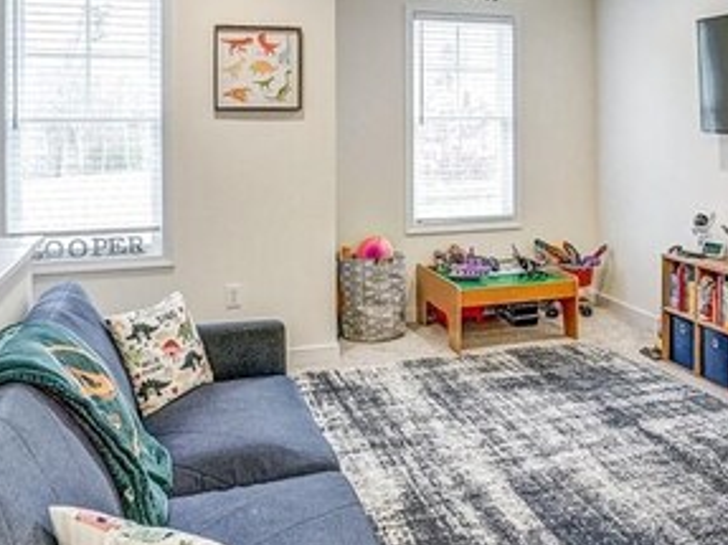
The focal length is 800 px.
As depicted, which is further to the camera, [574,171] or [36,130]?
[574,171]

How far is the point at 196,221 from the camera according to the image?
15.0 feet

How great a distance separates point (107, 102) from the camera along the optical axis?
14.7 feet

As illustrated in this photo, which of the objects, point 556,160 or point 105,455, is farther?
point 556,160

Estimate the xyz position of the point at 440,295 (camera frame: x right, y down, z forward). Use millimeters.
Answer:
(510, 135, 5198)

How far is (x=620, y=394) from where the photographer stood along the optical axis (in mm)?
4043

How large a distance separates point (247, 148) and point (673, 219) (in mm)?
2658

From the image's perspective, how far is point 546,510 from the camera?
2.91 meters

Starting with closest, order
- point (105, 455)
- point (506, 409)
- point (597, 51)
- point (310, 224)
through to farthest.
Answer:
point (105, 455) → point (506, 409) → point (310, 224) → point (597, 51)

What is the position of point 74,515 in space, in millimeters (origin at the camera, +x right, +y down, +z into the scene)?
(-473, 400, 1506)

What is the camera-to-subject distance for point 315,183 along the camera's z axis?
468 cm

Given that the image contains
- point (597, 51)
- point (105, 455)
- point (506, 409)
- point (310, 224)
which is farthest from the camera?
point (597, 51)

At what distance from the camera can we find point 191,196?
4.55 meters

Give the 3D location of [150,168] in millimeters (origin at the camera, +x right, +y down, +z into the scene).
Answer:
(-1135, -588, 4558)

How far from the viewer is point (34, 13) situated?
4.32m

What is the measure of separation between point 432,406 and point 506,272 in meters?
1.52

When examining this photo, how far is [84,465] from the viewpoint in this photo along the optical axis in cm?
185

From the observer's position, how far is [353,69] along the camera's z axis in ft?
17.5

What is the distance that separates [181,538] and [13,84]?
352cm

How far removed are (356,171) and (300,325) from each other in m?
1.21

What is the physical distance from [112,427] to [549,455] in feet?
6.34

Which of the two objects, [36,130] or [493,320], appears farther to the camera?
[493,320]

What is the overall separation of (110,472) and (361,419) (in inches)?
78.9
